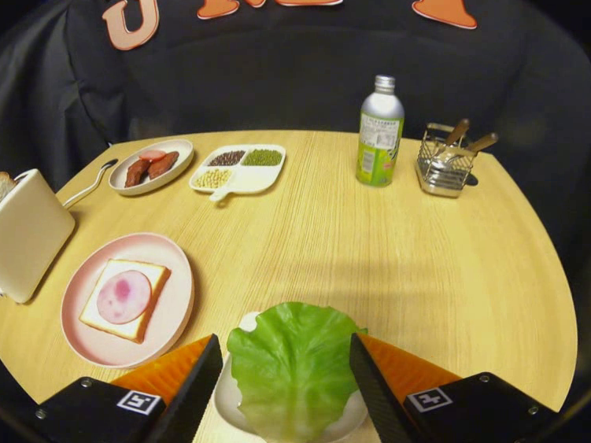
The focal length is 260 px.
The round wooden table at (406, 256) is how far from the spoon at (93, 186)? Answer in a sentence.
It's about 0.663 metres.
For this photo, is the round wooden table at (406, 256) or the surface at (286, 50) closer to the camera? Answer in a sentence.
The closer one is the round wooden table at (406, 256).
Which lies at a shorter distance from the camera: the pink plate at (91, 339) or the surface at (367, 346)? Answer in a sentence.
The surface at (367, 346) is closer.
I want the one farther from the camera, the green bottle at (380, 133) or the spoon at (93, 186). Answer in a sentence.
The farther one is the spoon.
Compare the depth of the surface at (278, 241) and the surface at (226, 51). Which is farther? Answer in a sentence.
The farther one is the surface at (226, 51).
